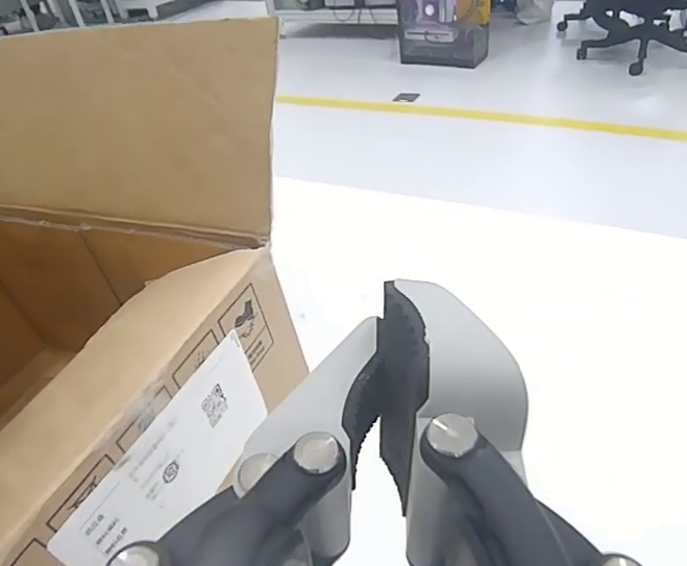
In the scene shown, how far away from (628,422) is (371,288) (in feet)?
0.87

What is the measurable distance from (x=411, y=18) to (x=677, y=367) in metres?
2.83

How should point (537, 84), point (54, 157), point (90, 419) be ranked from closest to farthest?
point (90, 419)
point (54, 157)
point (537, 84)

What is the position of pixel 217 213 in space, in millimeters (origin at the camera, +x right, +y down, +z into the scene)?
(-77, -40, 310)

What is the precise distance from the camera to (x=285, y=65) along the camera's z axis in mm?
3124

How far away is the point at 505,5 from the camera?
11.098ft

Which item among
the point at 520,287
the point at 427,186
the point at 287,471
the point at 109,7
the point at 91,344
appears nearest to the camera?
the point at 287,471

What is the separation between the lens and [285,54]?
3313 mm

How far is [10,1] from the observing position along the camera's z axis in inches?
189.00

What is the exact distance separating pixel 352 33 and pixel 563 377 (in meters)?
3.54

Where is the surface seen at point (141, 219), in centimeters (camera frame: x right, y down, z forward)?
(-13.3, -3.9, 33.7)

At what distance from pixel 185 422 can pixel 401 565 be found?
162 mm

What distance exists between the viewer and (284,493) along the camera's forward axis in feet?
0.26

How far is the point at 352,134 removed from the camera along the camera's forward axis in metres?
2.24

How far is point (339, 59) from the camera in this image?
3.07m

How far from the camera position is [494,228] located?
0.55m

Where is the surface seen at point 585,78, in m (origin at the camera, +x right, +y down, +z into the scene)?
(1.170, -1.004, 2.403)

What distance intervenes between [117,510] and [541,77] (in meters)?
2.75

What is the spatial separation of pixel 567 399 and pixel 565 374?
2.4 cm

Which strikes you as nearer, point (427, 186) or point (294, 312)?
point (294, 312)

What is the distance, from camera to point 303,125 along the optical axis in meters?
2.40

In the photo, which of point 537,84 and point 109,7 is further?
point 109,7
